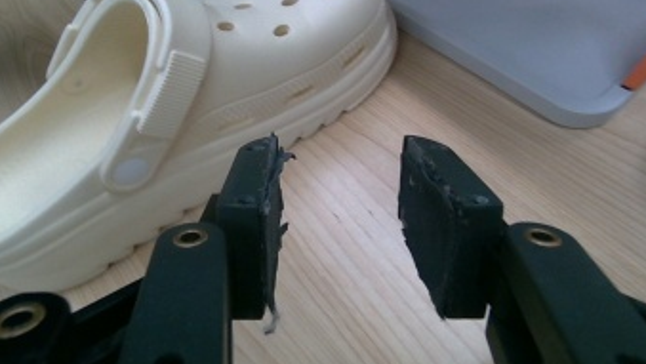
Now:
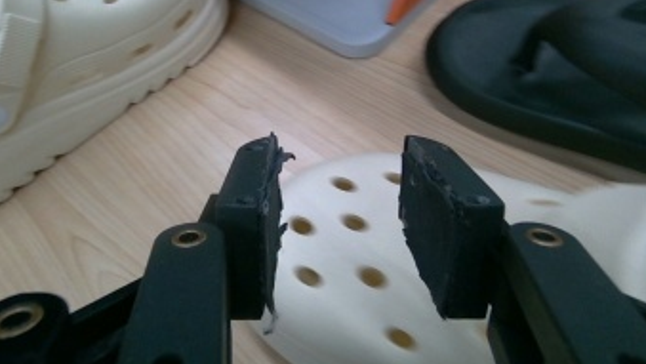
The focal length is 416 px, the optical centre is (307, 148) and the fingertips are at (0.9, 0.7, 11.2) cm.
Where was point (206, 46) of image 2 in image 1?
[369, 88]
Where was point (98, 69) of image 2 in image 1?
[251, 114]
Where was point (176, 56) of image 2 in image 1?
[336, 99]
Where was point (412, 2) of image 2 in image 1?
out of view
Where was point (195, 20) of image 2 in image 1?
[365, 57]
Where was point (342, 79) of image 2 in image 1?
[554, 154]
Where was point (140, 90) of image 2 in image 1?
[288, 138]
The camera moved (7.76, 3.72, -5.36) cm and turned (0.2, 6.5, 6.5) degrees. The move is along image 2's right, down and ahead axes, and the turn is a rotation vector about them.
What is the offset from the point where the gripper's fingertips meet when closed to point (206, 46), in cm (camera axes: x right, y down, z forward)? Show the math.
Same point in image 1: (369, 88)
Lens distortion: small
Corrected for the turn = (369, 88) rotated by (-0.2, -6.5, -6.5) degrees = (314, 86)
Disparity in x = 314 - 206 = 108 px
Pixels from centre = 314 - 307 = 7 px
Depth = (focal length · move right - pixels from centre · move ahead) / disparity = (416 · 7.76 - 7 · (-5.36)) / 108 = (3228.16 - (-37.52)) / 108 = 3265.68 / 108 = 30.2 cm
Right of the camera = (x - centre x) · depth / focal length = (206 - 307) · 30.2 / 416 = -7.3 cm
Down from the camera = (y - centre y) · depth / focal length = (46 - 148) · 30.2 / 416 = -7.4 cm
From the fingertips = (right, down, depth) - fingertips = (-7.3, -7.4, 30.2) - (0.9, 0.7, 11.2) = (-8.2, -8.1, 19.0) cm
Between the fingers? no
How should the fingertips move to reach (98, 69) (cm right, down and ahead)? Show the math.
Same point in image 1: (251, 114)
Lens distortion: small
Corrected for the turn = (251, 114) rotated by (-0.2, -6.5, -6.5) degrees = (199, 124)
Disparity in x = 199 - 98 = 101 px
Pixels from centre = 199 - 307 = -108 px
Depth = (focal length · move right - pixels from centre · move ahead) / disparity = (416 · 7.76 - (-108) · (-5.36)) / 101 = (3228.16 - 578.88) / 101 = 2649.28 / 101 = 26.2 cm
Right of the camera = (x - centre x) · depth / focal length = (98 - 307) · 26.2 / 416 = -13.2 cm
Down from the camera = (y - centre y) · depth / focal length = (69 - 148) · 26.2 / 416 = -5.0 cm
From the fingertips = (right, down, depth) - fingertips = (-13.2, -5.0, 26.2) - (0.9, 0.7, 11.2) = (-14.1, -5.7, 15.0) cm
Between the fingers? no
